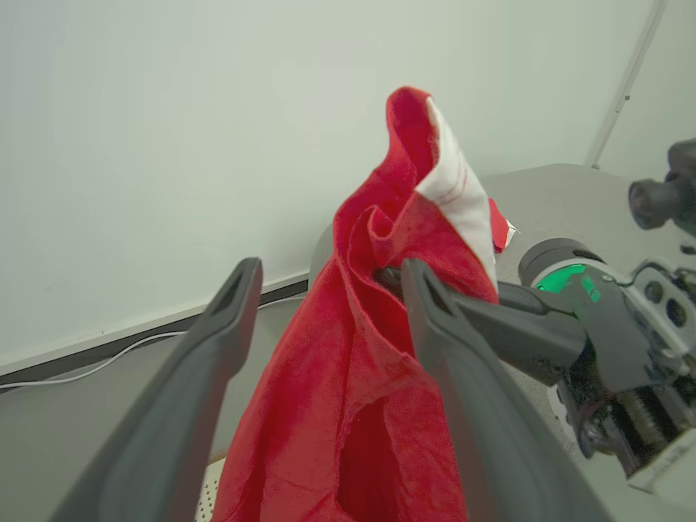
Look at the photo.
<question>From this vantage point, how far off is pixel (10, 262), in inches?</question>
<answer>18.8</answer>
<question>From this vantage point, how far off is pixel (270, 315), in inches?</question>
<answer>31.9</answer>
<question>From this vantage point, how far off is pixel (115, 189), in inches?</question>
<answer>20.7</answer>
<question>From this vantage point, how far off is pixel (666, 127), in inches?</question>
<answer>42.4</answer>
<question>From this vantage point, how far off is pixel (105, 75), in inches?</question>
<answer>17.5</answer>
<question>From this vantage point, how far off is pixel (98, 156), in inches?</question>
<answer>19.2</answer>
